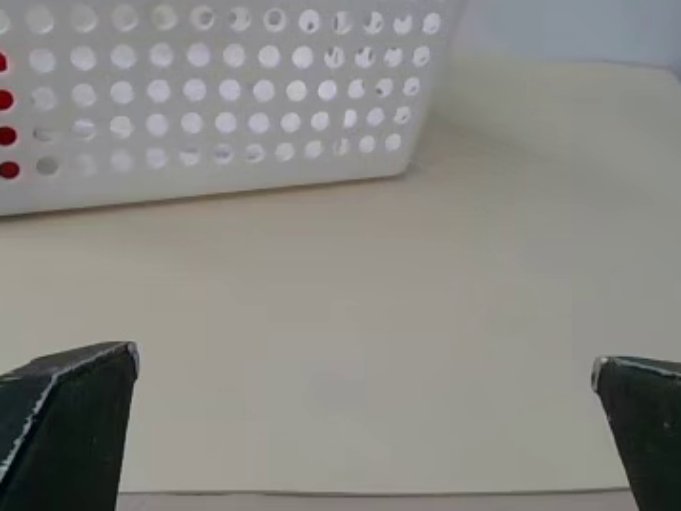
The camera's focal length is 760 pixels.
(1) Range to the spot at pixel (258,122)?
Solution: about 12.5 in
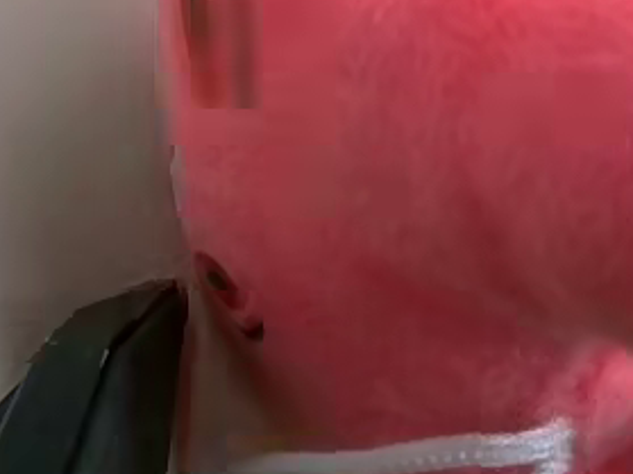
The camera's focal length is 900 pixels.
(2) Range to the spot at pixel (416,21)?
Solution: about 2.5 in
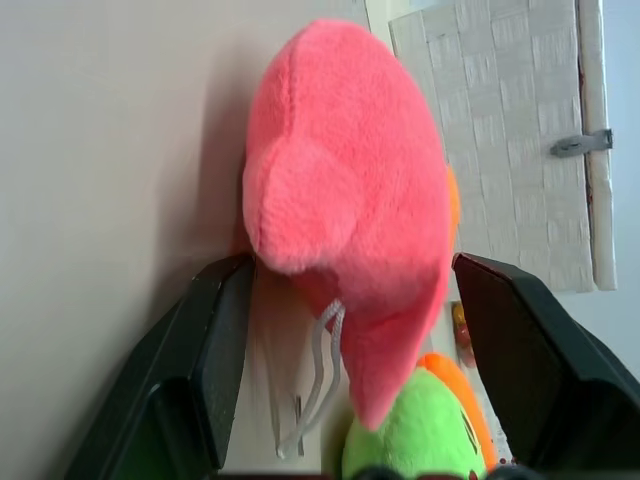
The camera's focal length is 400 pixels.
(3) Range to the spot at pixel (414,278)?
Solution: about 3.7 in
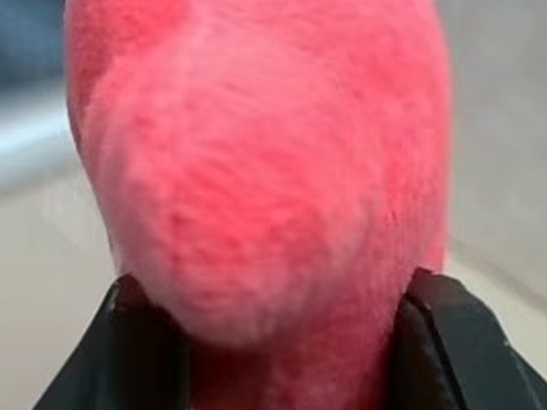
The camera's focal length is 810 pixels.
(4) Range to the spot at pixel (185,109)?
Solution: about 2.5 in
